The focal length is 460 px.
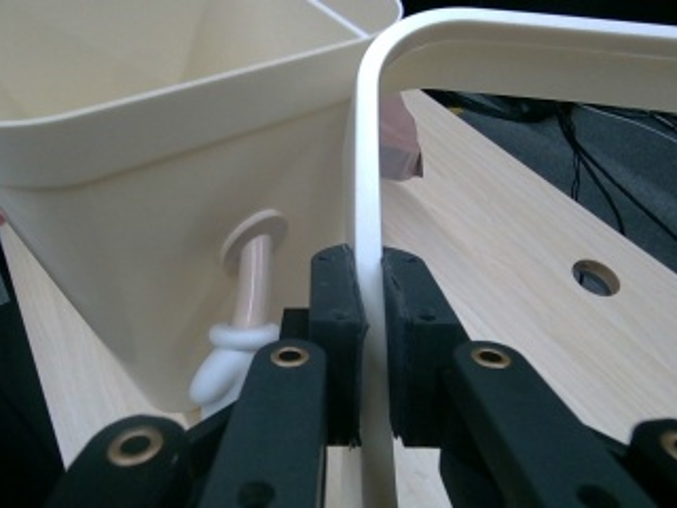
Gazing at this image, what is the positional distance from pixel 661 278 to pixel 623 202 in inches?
49.81

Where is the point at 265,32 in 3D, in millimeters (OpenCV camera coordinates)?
(-40, -121, 250)

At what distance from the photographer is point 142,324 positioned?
20.3 cm

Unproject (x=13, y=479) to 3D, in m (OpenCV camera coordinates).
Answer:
(-0.280, 0.194, 0.383)

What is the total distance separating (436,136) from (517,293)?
27.0cm

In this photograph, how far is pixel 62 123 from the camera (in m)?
0.12

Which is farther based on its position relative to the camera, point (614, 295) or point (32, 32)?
point (614, 295)

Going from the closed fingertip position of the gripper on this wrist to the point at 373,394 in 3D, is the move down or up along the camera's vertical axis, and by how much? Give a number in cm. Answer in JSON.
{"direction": "down", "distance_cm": 2.1}

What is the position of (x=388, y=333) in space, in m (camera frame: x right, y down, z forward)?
(0.010, 0.016, 0.092)

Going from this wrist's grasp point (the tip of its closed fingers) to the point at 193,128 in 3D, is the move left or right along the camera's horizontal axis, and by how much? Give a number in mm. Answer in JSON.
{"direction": "left", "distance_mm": 51}

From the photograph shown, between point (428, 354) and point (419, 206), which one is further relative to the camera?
point (419, 206)

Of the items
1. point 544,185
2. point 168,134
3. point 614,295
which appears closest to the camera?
point 168,134

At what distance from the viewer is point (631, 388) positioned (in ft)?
1.38

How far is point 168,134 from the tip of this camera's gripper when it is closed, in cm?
7.8

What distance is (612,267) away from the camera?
1.696ft

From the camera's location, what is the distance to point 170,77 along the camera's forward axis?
0.29 meters

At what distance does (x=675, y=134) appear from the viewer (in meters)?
1.90

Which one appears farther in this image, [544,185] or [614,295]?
[544,185]

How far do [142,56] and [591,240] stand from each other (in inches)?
19.80

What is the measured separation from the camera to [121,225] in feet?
0.51

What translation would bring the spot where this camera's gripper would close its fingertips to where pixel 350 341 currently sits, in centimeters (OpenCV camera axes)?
(-0.3, 0.8, -3.5)

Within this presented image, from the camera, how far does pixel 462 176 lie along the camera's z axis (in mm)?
595

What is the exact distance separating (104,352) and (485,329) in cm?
34.9

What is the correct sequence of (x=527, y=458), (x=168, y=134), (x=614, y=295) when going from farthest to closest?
(x=614, y=295) → (x=168, y=134) → (x=527, y=458)

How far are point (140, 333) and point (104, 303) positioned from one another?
0.094 ft

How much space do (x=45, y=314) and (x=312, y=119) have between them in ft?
1.21

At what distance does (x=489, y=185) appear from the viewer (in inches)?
23.23
